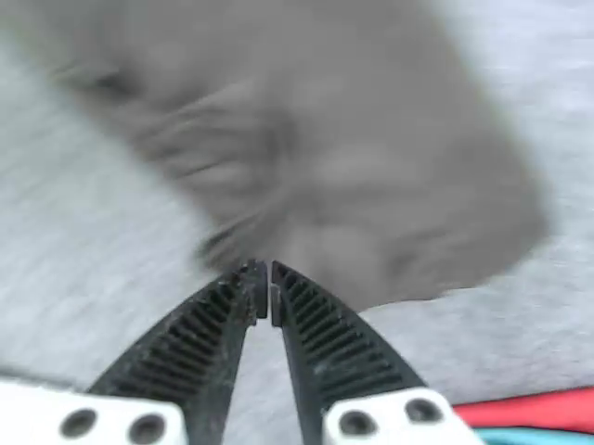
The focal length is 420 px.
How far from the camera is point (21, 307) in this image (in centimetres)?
22.9

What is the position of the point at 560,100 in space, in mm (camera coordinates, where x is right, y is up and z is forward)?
(122, 53, 192)

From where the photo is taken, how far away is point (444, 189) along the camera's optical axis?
0.681 ft

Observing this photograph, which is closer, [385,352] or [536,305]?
[385,352]

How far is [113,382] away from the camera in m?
0.082

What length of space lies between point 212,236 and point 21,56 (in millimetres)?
113

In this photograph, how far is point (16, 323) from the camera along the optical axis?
234 mm

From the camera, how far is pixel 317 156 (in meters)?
0.199

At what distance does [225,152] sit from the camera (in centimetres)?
19.7

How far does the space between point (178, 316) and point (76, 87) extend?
13.1cm

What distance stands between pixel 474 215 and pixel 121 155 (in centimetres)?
17.5

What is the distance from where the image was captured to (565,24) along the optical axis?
0.588 ft

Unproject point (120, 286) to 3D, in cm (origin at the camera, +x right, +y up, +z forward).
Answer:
(-9.1, -3.6, 22.5)

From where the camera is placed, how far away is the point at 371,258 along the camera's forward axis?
220 millimetres

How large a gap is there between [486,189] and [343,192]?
0.231ft

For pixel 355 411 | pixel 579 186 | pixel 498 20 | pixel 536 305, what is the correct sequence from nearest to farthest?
pixel 355 411, pixel 498 20, pixel 579 186, pixel 536 305

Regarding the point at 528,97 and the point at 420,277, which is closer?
the point at 528,97

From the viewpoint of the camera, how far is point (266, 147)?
7.73 inches

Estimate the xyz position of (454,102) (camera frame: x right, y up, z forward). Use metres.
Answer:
(0.073, 0.052, 0.191)

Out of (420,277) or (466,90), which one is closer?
(466,90)

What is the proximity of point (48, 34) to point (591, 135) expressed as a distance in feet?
0.806

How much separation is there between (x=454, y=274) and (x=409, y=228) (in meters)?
0.039

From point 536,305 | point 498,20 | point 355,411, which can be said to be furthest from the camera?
point 536,305
